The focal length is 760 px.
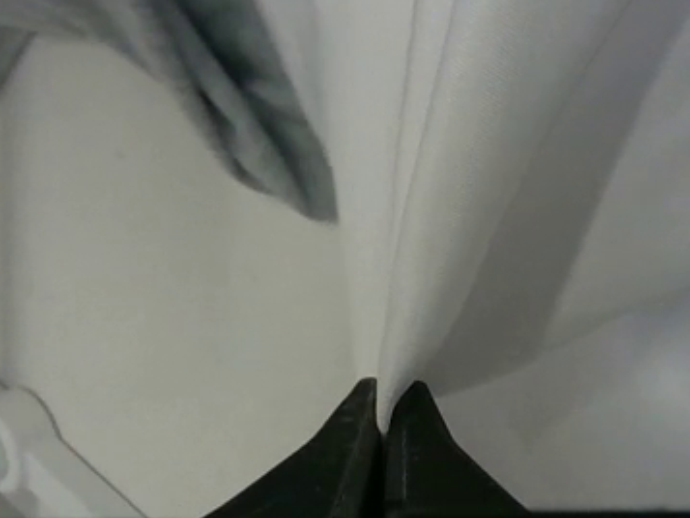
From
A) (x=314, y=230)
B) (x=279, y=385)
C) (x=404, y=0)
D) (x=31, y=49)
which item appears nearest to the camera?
(x=404, y=0)

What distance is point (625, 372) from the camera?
217mm

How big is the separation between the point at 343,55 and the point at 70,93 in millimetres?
187

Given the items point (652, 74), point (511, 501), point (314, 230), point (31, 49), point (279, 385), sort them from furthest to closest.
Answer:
point (31, 49) > point (279, 385) > point (314, 230) > point (652, 74) > point (511, 501)

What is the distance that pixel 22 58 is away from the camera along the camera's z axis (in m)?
0.38

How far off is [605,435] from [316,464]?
0.513ft

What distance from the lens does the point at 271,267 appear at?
0.31 meters

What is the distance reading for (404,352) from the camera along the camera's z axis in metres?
0.14

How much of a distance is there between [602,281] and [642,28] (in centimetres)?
6.0

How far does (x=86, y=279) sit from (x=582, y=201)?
0.948 ft

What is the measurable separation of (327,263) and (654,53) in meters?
0.15

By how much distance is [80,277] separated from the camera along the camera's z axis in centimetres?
39.7

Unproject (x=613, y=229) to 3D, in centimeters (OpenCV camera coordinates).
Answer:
(6.5, -0.7, 17.9)

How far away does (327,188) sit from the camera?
0.880 ft

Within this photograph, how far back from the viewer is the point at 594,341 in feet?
0.72

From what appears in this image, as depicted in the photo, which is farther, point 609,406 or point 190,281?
point 190,281

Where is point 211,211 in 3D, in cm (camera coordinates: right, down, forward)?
(-5.4, -1.9, 32.1)

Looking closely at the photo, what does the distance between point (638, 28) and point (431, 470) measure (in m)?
0.11

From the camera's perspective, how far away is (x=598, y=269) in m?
0.18

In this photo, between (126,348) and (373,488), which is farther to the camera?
(126,348)

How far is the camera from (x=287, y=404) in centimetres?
31.9

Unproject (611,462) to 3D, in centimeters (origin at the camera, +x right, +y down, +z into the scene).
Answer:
(8.4, 6.4, 22.7)

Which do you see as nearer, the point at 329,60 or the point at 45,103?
the point at 329,60
